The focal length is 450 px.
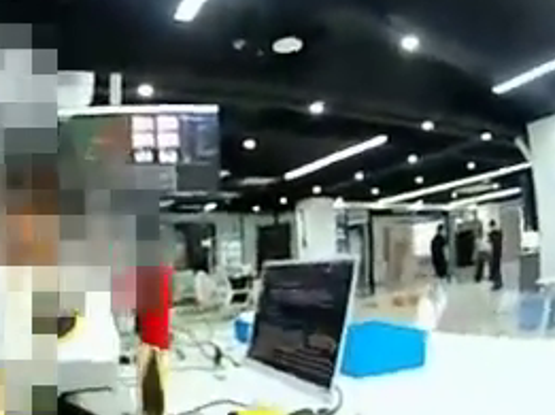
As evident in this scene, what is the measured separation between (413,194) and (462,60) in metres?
2.425

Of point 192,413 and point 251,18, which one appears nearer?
point 192,413

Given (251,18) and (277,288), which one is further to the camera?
(251,18)

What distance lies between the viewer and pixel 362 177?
6346 mm

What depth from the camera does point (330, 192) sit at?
6.118m

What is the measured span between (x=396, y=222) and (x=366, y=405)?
5.699 meters

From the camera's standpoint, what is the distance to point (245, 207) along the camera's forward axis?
578.8cm

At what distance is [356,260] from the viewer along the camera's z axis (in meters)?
0.896

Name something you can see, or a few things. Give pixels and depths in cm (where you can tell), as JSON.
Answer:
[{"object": "lipstick", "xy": [152, 375]}, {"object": "laptop", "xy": [300, 322], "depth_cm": 95.2}]

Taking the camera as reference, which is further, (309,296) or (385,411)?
(309,296)

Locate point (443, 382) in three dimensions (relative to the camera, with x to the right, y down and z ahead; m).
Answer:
(0.358, 0.342, 0.828)

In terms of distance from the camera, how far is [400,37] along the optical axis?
390.1cm

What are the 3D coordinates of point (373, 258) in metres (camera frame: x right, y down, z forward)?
(1.327, 0.681, 6.033)

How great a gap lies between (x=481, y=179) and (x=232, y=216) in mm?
4046

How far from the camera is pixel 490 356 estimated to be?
0.981 metres

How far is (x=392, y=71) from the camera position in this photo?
14.688ft

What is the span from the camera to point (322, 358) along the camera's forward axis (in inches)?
33.84

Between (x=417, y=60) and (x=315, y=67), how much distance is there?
1097 millimetres
